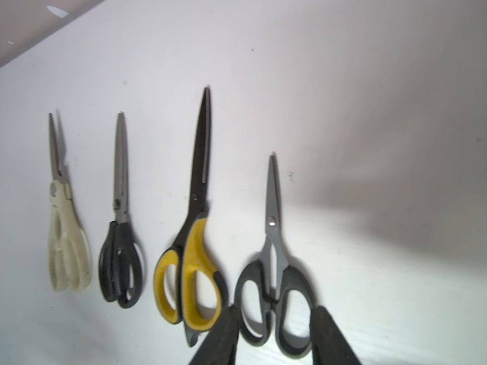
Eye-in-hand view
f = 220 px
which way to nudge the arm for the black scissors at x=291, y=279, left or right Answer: Relative to my fingers, the black scissors at x=291, y=279 are on my right.
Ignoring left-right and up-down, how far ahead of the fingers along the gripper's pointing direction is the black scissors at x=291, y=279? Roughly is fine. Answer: The remaining forward travel before the fingers are even with the black scissors at x=291, y=279 is 4 cm.
